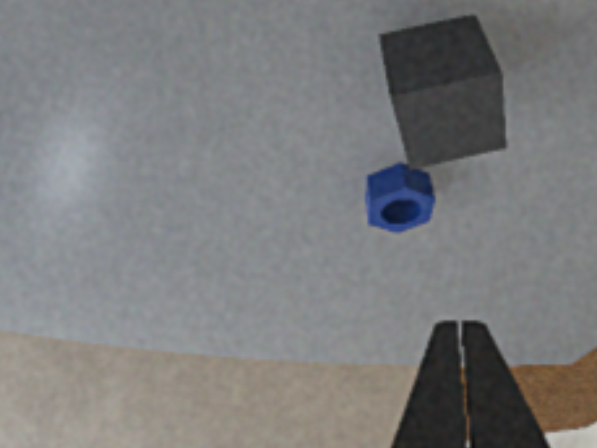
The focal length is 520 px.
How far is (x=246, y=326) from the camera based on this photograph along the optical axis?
15.34 inches

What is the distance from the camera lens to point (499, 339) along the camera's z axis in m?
0.435

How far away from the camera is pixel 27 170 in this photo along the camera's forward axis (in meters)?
0.248

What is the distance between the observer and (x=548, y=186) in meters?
0.265

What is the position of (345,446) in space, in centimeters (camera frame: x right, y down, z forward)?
(5.5, 30.7, 67.9)

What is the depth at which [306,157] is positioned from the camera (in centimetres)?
24.8

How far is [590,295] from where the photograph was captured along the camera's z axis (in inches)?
14.84

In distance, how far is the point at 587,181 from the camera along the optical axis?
26.1cm

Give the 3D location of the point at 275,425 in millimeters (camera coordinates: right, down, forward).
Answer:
(-40, 271, 676)

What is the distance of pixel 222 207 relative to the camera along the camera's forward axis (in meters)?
0.276

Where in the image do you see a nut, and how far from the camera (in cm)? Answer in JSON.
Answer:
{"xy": [392, 188], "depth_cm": 24.4}

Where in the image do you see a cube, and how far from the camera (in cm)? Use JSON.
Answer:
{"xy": [444, 89], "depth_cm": 16.6}
